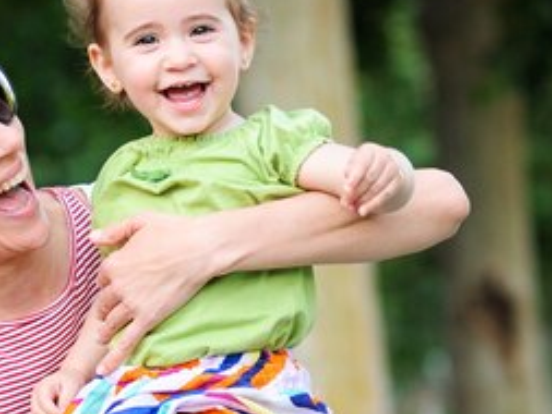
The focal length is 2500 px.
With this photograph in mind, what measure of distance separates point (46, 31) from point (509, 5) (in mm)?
3615

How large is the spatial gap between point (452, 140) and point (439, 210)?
11550 millimetres

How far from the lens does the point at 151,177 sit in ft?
11.0

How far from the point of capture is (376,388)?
10953 millimetres

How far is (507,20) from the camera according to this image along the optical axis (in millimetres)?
15407

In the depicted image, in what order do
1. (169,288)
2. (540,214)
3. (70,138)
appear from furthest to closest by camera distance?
1. (540,214)
2. (70,138)
3. (169,288)

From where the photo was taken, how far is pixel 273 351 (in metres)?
3.25

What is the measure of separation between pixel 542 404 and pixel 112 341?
1203cm

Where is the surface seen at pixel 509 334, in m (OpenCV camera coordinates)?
(1.38, 0.75, 14.79)

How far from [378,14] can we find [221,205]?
13541 millimetres

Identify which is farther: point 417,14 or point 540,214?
point 540,214

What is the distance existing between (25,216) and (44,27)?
46.9 ft

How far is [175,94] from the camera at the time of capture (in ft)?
10.7

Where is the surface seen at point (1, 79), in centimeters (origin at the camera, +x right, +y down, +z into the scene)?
(-37, -17, 336)

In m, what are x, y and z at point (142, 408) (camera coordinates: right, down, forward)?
(-0.17, 0.26, 3.15)

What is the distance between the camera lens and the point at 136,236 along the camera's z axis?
3.26 meters

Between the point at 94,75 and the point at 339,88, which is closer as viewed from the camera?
the point at 94,75

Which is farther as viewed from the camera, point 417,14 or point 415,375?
point 415,375

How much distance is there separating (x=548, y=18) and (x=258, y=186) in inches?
521

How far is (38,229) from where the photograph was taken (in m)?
3.29

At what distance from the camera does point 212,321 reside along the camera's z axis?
3226 mm

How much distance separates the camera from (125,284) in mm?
3197

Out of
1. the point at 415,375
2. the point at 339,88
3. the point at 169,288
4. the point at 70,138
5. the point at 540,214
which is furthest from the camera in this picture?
the point at 415,375
